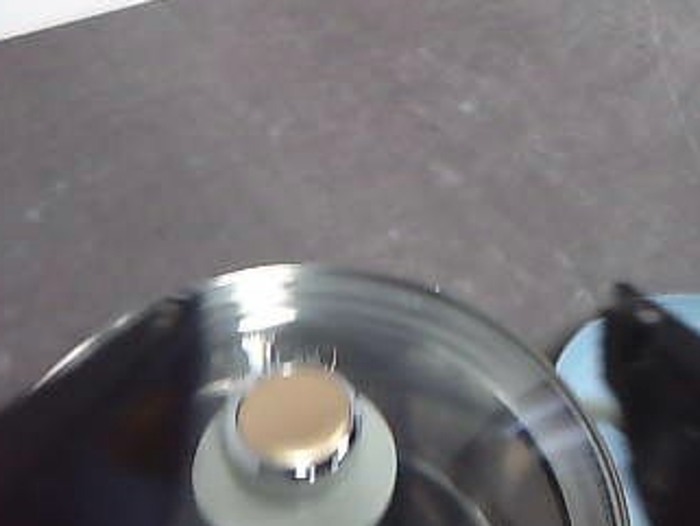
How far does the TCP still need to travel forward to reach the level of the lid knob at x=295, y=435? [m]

around 0.147 meters

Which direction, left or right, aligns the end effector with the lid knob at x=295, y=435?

left

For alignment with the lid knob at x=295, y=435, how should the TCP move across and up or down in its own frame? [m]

left by 0.035 meters / down by 0.134 meters

